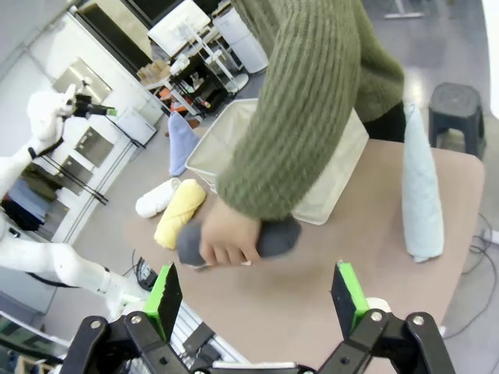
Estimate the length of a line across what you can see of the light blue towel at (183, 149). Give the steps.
True size ~ 20.8 cm
Opposite edges: (183, 118), (184, 170)
Size in the image = sqrt((184 - 183)**2 + (170 - 118)**2) = 52 px
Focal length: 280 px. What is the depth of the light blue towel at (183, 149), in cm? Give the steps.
Depth = focal length * true size / size in the image = 280 * 20.8 / 52 = 112.0 cm
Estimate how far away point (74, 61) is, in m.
3.322
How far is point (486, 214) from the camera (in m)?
1.087
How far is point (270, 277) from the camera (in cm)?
61.7
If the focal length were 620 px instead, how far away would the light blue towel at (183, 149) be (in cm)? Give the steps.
Depth = focal length * true size / size in the image = 620 * 20.8 / 52 = 248.0 cm
